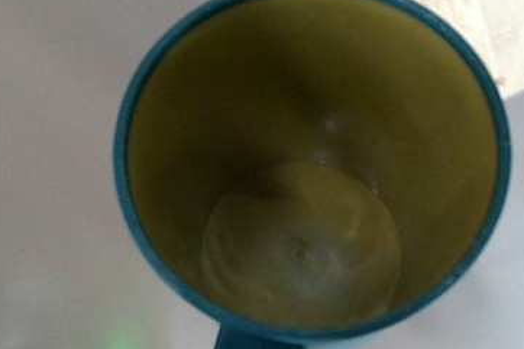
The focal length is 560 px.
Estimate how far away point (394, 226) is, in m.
0.174
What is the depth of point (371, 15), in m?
0.123
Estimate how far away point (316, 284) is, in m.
0.171
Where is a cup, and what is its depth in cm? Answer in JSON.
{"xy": [313, 141], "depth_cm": 17.2}
